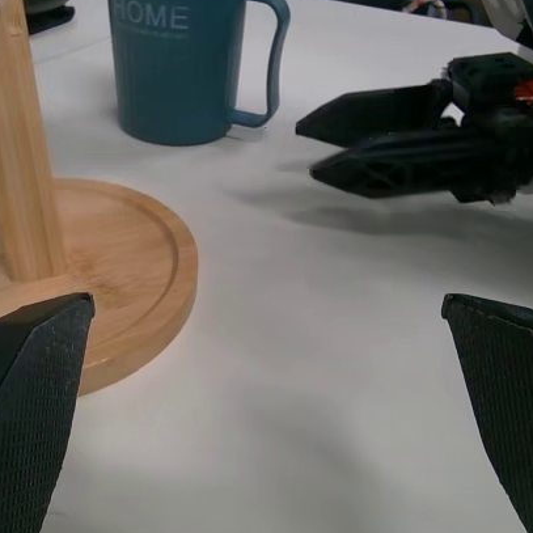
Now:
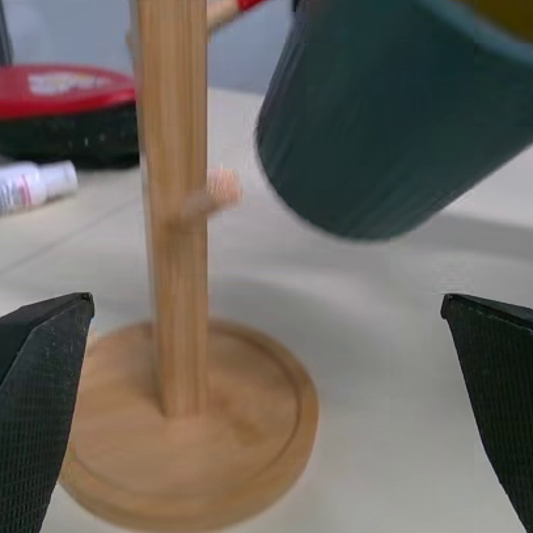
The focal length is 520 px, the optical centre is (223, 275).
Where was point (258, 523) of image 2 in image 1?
[117, 390]
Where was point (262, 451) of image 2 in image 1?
[126, 312]
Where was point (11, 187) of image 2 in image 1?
out of view
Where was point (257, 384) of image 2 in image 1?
[131, 245]
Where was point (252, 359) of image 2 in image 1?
[129, 220]
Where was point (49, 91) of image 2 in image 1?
out of view
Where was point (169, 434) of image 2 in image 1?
[16, 297]
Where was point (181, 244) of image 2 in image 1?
out of view
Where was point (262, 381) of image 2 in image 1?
[138, 242]
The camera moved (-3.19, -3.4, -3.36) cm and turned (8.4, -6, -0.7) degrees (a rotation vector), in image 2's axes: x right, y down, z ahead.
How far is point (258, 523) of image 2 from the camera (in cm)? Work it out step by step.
In image 1: (117, 390)
Lens distortion: small
With the camera's turn undone = (117, 390) rotated by (-8.4, 6, 0.7) degrees = (168, 470)
Disparity in x = 168 - 258 = -90 px
Pixels from centre = 168 - 223 = -55 px
Depth = (focal length × move right - pixels from centre × move ahead) / disparity = (520 × (-3.19) - (-55) × (-3.36)) / (-90) = (-1658.8 - 184.8) / (-90) = -1843.6 / (-90) = 20.5 cm
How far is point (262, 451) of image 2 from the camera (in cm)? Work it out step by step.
In image 1: (126, 312)
Lens distortion: small
With the camera's turn undone = (126, 312) rotated by (-8.4, 6, 0.7) degrees = (179, 388)
Disparity in x = 179 - 262 = -83 px
Pixels from centre = 179 - 223 = -44 px
Depth = (focal length × move right - pixels from centre × move ahead) / disparity = (520 × (-3.19) - (-44) × (-3.36)) / (-83) = (-1658.8 - 147.84) / (-83) = -1806.64 / (-83) = 21.8 cm
